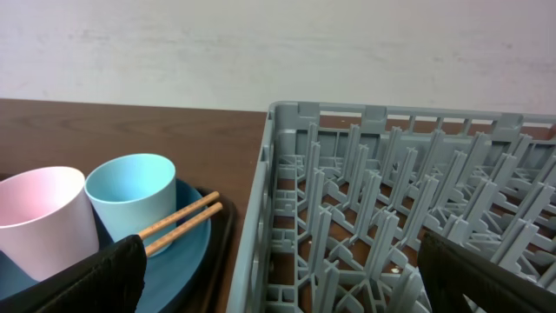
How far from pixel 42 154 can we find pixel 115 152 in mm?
112

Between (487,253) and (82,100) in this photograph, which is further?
(82,100)

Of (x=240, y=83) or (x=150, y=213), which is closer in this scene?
(x=150, y=213)

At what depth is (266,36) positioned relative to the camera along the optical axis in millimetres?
536

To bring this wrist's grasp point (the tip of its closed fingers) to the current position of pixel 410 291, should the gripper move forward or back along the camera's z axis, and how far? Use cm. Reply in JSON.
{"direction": "forward", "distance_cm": 8.7}

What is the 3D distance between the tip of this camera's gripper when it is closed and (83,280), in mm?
54

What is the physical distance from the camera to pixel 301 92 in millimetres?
588

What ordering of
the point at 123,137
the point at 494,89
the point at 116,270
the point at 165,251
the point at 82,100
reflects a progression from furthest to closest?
the point at 82,100
the point at 494,89
the point at 123,137
the point at 165,251
the point at 116,270

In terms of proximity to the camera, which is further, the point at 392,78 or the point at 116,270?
the point at 392,78

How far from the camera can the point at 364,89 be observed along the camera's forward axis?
574 millimetres

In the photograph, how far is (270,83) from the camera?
583 mm

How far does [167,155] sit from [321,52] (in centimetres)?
34.3

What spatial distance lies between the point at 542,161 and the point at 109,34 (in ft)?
2.559

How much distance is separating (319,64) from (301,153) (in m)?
0.220

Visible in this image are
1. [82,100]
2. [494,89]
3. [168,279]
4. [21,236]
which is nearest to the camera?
[21,236]

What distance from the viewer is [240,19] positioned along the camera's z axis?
525 mm

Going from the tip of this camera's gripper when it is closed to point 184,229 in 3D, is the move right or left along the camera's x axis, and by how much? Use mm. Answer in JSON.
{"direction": "left", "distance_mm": 79}

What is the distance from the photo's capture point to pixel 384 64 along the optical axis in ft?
1.798

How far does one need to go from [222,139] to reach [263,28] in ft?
0.735

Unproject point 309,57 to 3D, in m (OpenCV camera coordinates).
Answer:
(0.067, -0.190, 0.551)

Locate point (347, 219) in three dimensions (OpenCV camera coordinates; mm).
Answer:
(85, 76, 334)

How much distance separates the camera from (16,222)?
0.246 metres

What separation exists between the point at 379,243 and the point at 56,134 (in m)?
0.560

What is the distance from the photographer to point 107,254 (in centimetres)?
7.6

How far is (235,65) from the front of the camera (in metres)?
0.569

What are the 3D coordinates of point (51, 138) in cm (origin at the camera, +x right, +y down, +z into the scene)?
(-39.2, -2.9, 48.9)

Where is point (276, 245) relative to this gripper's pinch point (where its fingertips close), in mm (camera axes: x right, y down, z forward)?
(1, 57, 192)
